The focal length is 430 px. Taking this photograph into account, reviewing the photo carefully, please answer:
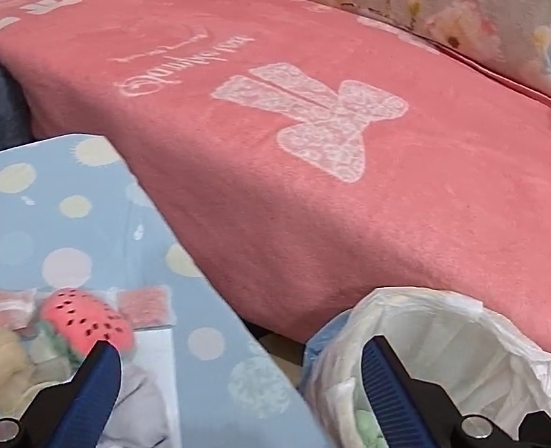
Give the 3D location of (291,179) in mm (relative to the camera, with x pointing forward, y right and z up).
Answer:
(447, 17, 46)

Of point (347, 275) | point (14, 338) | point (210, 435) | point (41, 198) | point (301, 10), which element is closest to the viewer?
point (14, 338)

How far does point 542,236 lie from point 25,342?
57.6cm

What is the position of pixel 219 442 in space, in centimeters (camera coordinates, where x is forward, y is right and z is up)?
(27.4, -3.8, -15.5)

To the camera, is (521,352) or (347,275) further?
(347,275)

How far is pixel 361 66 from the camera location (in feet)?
2.300

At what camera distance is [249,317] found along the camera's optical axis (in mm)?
555

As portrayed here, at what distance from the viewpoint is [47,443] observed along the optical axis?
71mm

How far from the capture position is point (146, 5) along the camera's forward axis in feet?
2.393

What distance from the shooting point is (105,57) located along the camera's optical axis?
544 millimetres

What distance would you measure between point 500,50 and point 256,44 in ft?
1.891

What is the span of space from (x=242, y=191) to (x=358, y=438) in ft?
0.940

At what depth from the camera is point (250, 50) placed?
654 mm

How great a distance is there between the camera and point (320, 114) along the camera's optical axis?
1.795 ft

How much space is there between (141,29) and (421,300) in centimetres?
59.6

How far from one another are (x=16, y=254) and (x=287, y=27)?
651 millimetres

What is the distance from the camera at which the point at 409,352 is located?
446 mm

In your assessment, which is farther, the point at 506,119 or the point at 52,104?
the point at 506,119

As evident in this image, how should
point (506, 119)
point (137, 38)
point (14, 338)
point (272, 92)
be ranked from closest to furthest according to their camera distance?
point (14, 338) < point (272, 92) < point (137, 38) < point (506, 119)

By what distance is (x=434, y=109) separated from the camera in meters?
0.647

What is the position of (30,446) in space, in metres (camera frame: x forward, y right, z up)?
(0.069, -0.050, -0.047)

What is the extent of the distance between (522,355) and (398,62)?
1.930ft

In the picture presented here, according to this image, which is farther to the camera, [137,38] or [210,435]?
[137,38]
